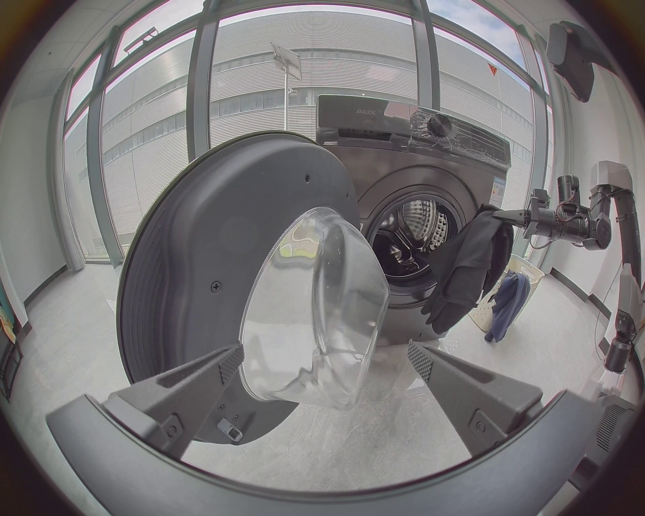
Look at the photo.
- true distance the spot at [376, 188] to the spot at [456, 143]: 0.25 m
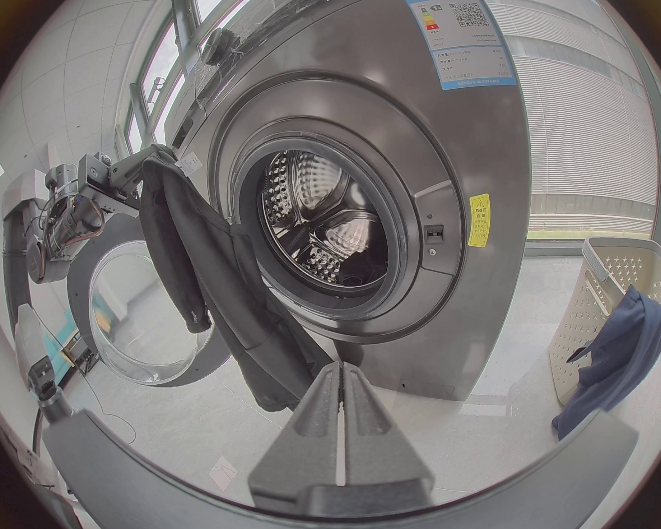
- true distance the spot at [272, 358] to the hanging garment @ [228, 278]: 0.09 m
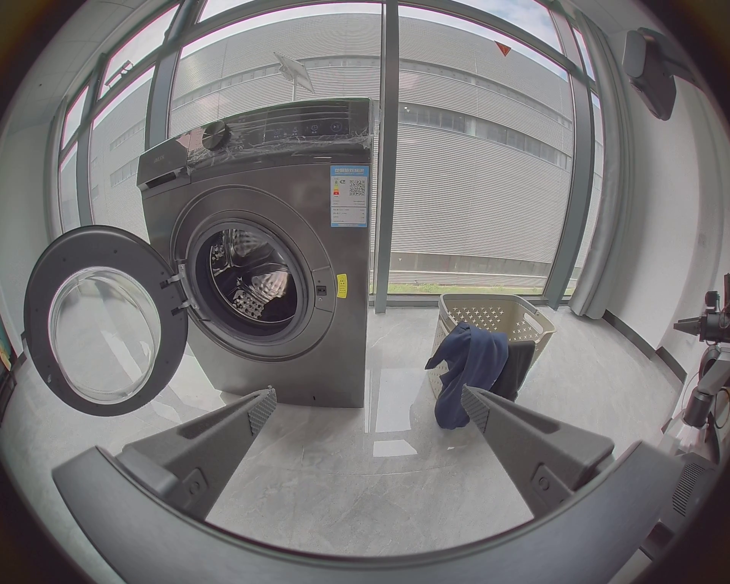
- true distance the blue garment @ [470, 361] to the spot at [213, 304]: 0.70 m
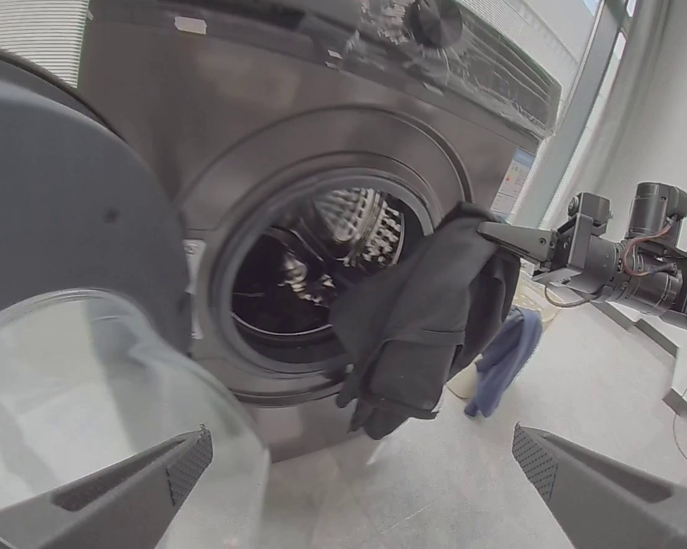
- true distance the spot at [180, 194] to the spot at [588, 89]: 2.33 m
